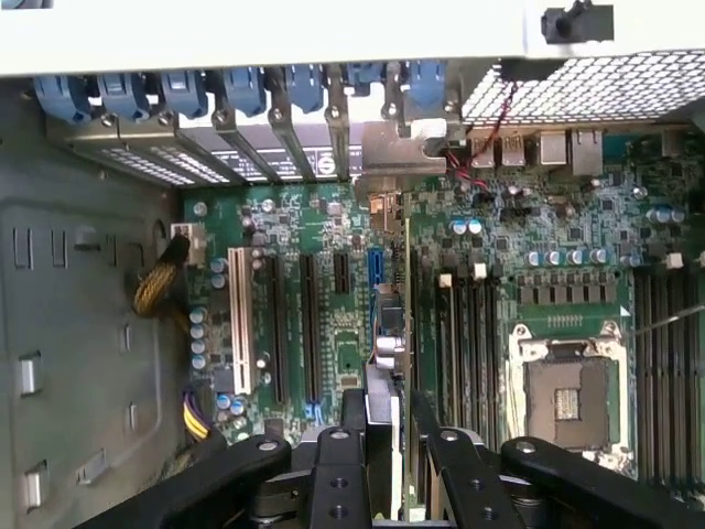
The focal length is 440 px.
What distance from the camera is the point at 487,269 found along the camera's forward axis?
10.39 inches

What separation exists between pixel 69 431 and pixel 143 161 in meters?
0.114

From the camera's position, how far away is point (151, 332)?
23.3 cm

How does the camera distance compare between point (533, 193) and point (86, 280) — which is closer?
point (86, 280)

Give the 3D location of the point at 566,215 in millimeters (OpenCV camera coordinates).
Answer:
(129, -32, 259)

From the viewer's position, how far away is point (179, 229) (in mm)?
242

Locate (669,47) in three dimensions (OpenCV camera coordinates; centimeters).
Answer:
(8.4, -5.8, 11.3)

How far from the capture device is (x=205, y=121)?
0.155 meters

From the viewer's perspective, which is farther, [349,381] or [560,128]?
[349,381]

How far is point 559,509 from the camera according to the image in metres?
0.091

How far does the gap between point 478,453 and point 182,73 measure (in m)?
0.140

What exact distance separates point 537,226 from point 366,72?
167 millimetres

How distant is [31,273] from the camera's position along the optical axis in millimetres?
148

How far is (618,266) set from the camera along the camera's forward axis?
265 millimetres

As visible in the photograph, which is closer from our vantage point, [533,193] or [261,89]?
[261,89]

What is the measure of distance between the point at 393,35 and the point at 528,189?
169 mm

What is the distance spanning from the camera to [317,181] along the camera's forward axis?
26.2 centimetres

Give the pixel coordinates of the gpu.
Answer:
(407, 364)
